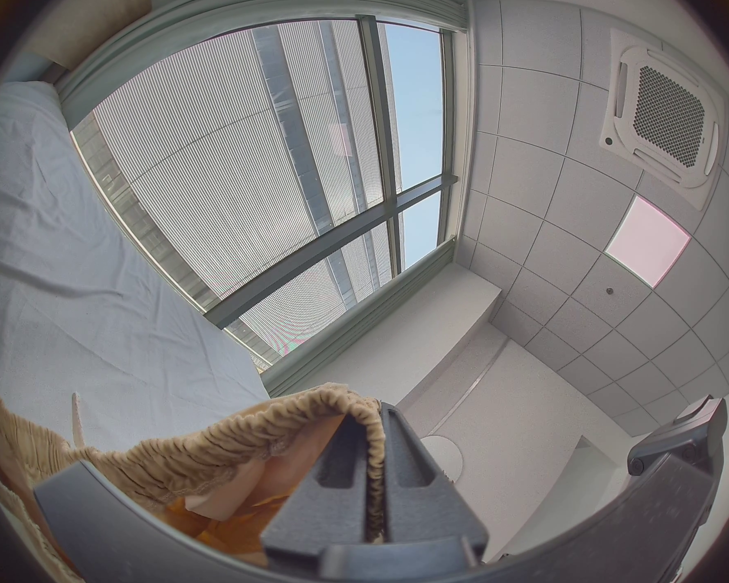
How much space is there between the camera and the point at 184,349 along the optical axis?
2.228 feet

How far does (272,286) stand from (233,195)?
0.608 meters

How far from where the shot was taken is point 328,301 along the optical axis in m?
1.859

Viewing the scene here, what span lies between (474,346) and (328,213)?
2.596 m

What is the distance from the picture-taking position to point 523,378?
2.341 metres

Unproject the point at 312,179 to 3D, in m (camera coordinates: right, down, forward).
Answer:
(-0.337, -0.727, 1.262)

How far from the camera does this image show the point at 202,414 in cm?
53.4

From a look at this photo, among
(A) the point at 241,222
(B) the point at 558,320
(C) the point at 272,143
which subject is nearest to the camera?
(C) the point at 272,143

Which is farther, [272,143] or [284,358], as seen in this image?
[284,358]

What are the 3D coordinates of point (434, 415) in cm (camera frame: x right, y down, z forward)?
(85.5, 152.3, 228.8)

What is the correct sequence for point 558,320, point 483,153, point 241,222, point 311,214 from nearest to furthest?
point 241,222, point 311,214, point 483,153, point 558,320

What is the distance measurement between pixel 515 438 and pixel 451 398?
1.000 meters

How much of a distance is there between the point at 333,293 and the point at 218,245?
100.4 centimetres

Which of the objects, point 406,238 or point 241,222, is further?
point 406,238

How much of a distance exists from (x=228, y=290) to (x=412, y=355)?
174.4cm

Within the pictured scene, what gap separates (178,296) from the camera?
89.1 centimetres

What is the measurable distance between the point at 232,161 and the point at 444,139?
194.5 centimetres

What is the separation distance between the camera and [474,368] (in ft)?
8.405

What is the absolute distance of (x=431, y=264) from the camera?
2489mm

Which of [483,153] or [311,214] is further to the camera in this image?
[483,153]

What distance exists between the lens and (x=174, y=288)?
0.981m

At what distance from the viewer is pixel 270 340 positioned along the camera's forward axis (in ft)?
5.303

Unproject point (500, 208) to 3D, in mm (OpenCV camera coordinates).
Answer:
(1389, -863, 1862)
